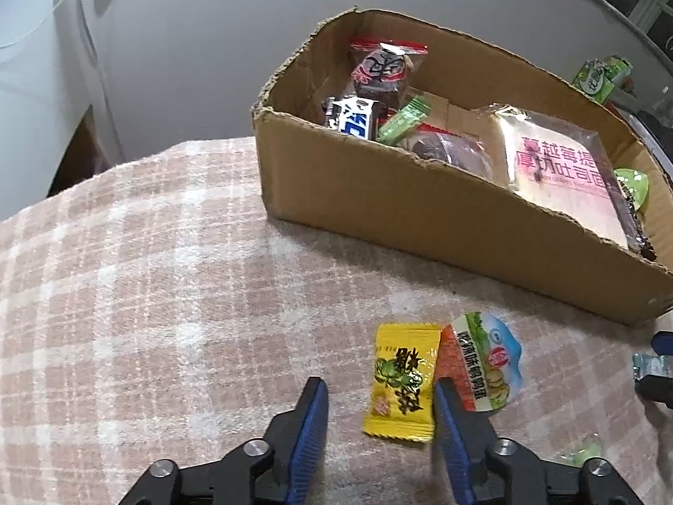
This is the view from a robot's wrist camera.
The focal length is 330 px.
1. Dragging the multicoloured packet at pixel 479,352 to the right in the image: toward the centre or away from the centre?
Away from the centre
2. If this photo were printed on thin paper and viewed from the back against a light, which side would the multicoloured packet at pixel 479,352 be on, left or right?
Left
